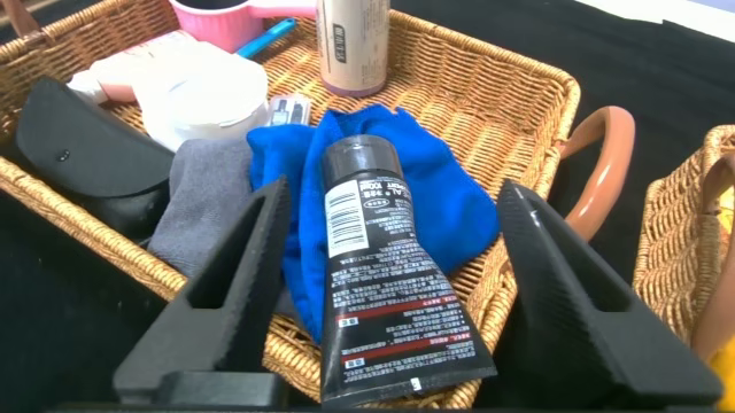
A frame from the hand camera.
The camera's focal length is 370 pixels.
Question: how far apart the black tube at pixel (x=373, y=275) and the blue cloth at pixel (x=447, y=196)
Give it in inches.
Answer: 4.0 inches

Question: Depth to the surface at (x=193, y=387), please. Give it in inches.
Answer: 2.4 inches

Question: Distance between the surface at (x=618, y=103) and the surface at (x=117, y=256) please
Give it in inches.
Answer: 17.7 inches

Question: How far is the black tube at pixel (x=373, y=275) from where the picture was taken (inches)?
Answer: 6.6 inches

Question: For this image, determine the depth of the surface at (x=285, y=308). Give it in inches.
Answer: 8.4 inches

Question: In this picture, how far from the camera is the blue cloth at pixel (x=447, y=196) (inches)?
Answer: 9.7 inches

Question: Camera-to-surface at (x=618, y=103) range (inches)?
Answer: 14.7 inches

